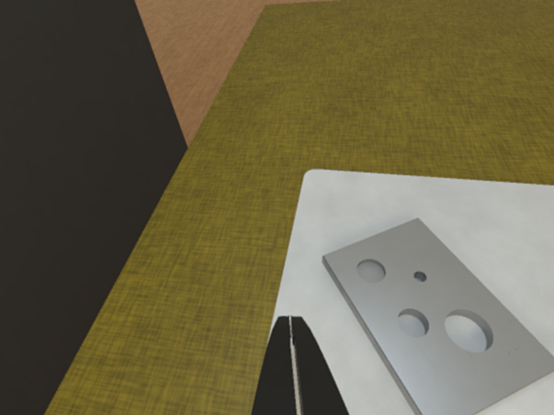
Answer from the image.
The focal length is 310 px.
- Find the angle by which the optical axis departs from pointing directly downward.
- roughly 43 degrees
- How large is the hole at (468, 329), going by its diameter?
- roughly 25 mm
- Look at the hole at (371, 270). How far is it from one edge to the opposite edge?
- roughly 19 mm
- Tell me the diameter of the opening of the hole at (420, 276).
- roughly 8 mm
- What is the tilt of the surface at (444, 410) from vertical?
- roughly 90 degrees
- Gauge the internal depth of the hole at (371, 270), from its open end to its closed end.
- roughly 4 mm
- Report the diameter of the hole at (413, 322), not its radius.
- roughly 18 mm
